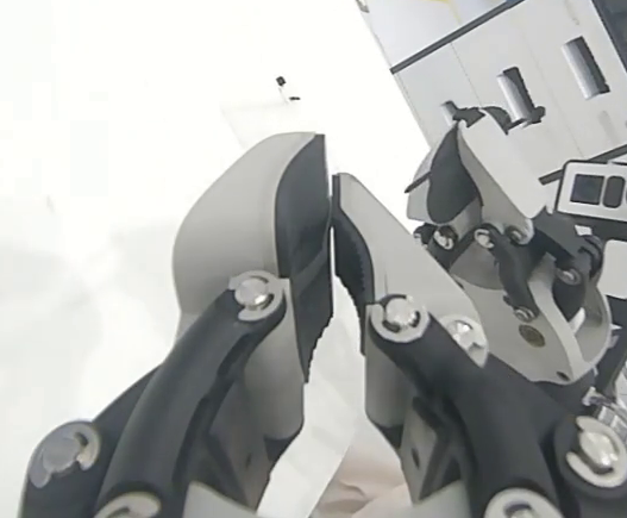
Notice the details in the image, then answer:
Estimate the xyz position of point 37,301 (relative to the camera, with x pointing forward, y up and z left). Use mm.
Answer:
(199, -14, 99)

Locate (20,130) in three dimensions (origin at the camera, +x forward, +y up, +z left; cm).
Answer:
(21.1, 5.2, 11.6)

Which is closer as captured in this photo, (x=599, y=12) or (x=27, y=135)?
(x=27, y=135)

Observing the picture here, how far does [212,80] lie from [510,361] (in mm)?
223

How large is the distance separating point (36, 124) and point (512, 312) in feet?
0.693

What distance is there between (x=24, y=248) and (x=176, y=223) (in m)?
0.072

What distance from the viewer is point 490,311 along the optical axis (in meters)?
0.234

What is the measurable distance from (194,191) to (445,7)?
3.151 metres

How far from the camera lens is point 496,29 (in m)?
1.009

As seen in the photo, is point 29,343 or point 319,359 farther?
point 319,359

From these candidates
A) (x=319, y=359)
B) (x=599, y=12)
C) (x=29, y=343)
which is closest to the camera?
(x=29, y=343)

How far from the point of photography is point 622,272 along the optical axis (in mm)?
292

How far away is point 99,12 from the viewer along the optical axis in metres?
0.260

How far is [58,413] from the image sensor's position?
194 millimetres

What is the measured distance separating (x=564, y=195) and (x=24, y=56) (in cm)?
27.7

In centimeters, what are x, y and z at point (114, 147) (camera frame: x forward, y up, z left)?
(24.4, 5.2, 9.1)

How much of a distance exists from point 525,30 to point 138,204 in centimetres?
99.1

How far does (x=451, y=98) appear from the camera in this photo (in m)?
1.094

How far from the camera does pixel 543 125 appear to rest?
105.4 centimetres

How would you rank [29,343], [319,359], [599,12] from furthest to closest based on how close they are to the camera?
1. [599,12]
2. [319,359]
3. [29,343]

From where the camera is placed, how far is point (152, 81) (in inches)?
10.84

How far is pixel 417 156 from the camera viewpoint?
517 mm
